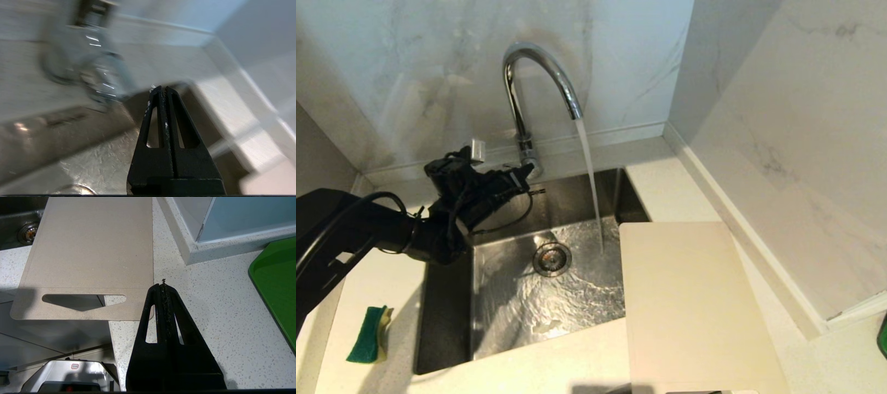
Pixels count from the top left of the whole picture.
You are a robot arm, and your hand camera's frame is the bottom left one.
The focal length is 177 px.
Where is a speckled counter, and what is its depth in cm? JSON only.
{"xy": [215, 306], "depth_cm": 30.1}
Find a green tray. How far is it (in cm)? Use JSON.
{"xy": [292, 287], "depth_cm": 33.1}
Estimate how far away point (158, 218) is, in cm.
38.4
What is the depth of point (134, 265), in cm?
33.5
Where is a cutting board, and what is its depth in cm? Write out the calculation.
Location: (92, 251)
Endpoints: (28, 258), (153, 259)
Apparent size = sqrt((153 - 28)^2 + (259 - 258)^2) = 125 px
Physical size ≈ 24.8 cm
Depth = focal length * physical size / apparent size = 177 * 24.8 / 125 = 35.1 cm
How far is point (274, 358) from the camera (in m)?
0.266
